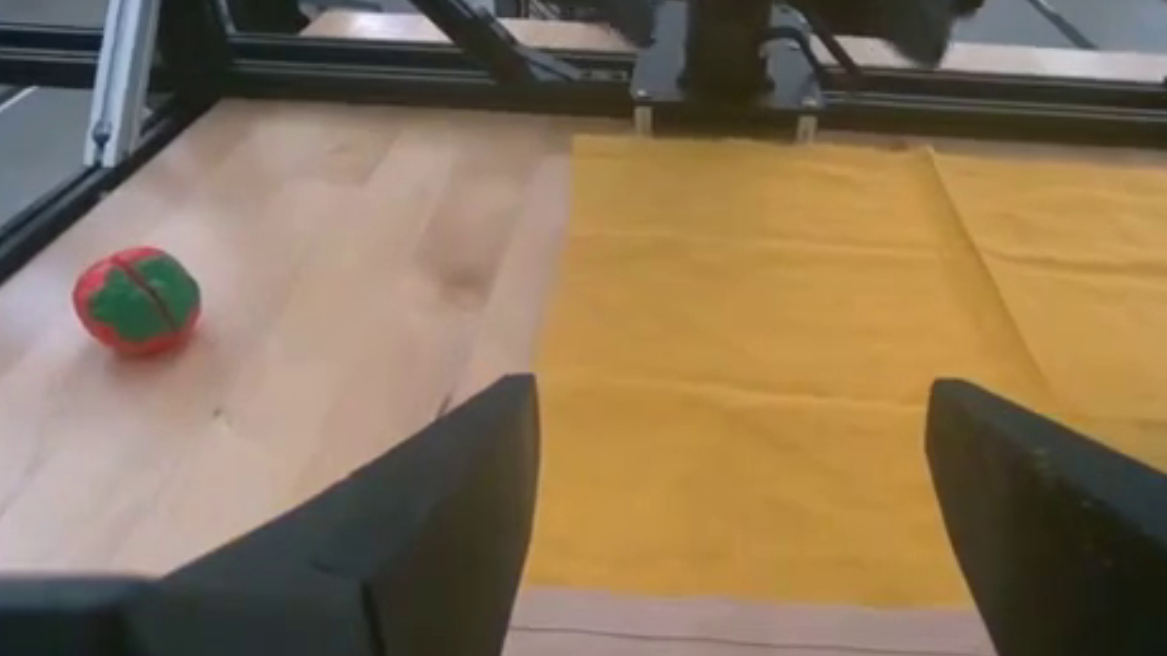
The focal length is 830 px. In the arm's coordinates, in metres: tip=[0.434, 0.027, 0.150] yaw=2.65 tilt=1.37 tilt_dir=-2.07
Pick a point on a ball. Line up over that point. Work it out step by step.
Ball: at (135, 297)
Spot straight below the gripper: below the picture
Error right in the picture ≈ -0.213 m
Error up in the picture ≈ 0.194 m
Picture right, in the arm's axes = (cos(yaw), sin(yaw)) = (cos(2.65), sin(2.65)) = (-0.882, 0.472)
Picture up, in the arm's axes = (-sin(yaw), cos(yaw)) = (-0.472, -0.882)
Move = error right * picture right + error up * picture up = -0.213 * (-0.882, 0.472) + 0.194 * (-0.472, -0.882) = (0.096, -0.272) m
Goal = tip + move = (0.434, 0.027) + (0.096, -0.272) = (0.530, -0.245) m
Distance to move = sqrt(0.096^2 + (-0.272)^2) = 0.288 m
Lined up already (within 0.02 m)? 0.288 >= 0.02, so no
